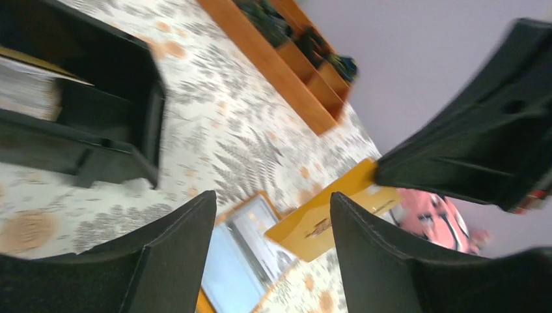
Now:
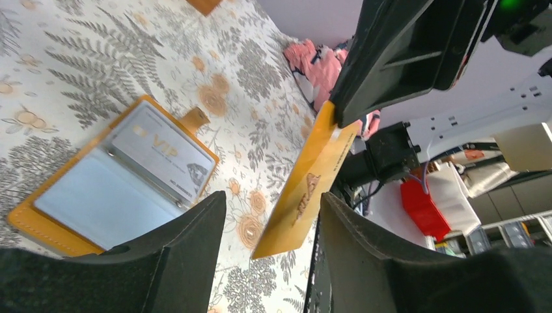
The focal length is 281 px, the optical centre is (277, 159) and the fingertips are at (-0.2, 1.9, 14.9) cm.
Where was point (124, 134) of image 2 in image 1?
[241, 216]
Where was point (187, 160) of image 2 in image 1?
[278, 247]
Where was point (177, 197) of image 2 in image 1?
[263, 275]
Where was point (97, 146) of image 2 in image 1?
[224, 221]
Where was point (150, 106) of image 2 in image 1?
[262, 199]
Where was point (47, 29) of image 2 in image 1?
[218, 139]
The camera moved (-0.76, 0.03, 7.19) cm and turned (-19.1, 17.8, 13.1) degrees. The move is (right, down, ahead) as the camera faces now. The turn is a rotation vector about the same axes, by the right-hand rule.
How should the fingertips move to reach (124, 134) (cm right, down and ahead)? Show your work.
In image 1: (241, 216)
Lens distortion: small, but there's too little parallax to triangulate reliably
Depth by eye: about 23.7 cm
Right of the camera: about -13.1 cm
Down from the camera: about -2.1 cm
Offset = (right, down, depth) - fingertips = (-13.1, -2.1, 23.7) - (-0.2, 1.9, 14.9) = (-12.9, -4.0, 8.8) cm
If I closed now, would that point be between the fingertips? no
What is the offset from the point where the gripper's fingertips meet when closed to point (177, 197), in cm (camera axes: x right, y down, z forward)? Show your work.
In image 1: (263, 275)
Lens distortion: small
Without the rotation = (263, 275) rotated by (19.1, -17.8, -13.1) degrees = (192, 189)
Disparity in x = 192 - 177 = 15 px
Pixels from centre = 192 - 277 = -85 px
Depth = (focal length * move right - pixels from centre * move ahead) / disparity = (281 * (-0.76) - (-85) * 7.19) / 15 = (-213.56 - (-611.15)) / 15 = 397.59 / 15 = 26.5 cm
Right of the camera = (x - centre x) * depth / focal length = (177 - 277) * 26.5 / 281 = -9.4 cm
Down from the camera = (y - centre y) * depth / focal length = (197 - 159) * 26.5 / 281 = 3.6 cm
Offset = (right, down, depth) - fingertips = (-9.4, 3.6, 26.5) - (-0.2, 1.9, 14.9) = (-9.2, 1.7, 11.6) cm
If I closed now, would that point be between the fingertips? no
